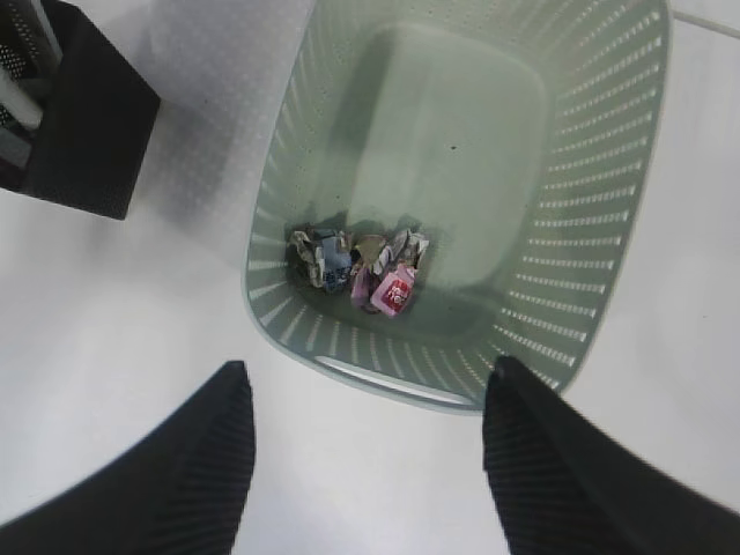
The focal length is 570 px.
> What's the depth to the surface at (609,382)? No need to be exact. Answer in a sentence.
Looking through the camera, the surface at (609,382) is about 0.33 metres away.
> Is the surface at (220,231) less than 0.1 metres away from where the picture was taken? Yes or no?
no
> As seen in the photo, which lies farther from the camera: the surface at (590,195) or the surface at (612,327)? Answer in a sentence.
Between the surface at (612,327) and the surface at (590,195), the one that lies farther from the camera is the surface at (612,327).
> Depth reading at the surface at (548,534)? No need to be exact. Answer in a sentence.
The distance between the lens and the surface at (548,534) is 0.09 metres.
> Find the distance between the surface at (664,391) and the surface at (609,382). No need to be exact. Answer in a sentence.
The real-world distance between the surface at (664,391) and the surface at (609,382) is approximately 0.03 metres.
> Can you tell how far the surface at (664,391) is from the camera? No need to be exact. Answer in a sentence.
Relative to the camera, the surface at (664,391) sits at a depth of 0.33 metres.
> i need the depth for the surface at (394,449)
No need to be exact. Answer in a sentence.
Seen from the camera, the surface at (394,449) lies at a depth of 0.32 metres.
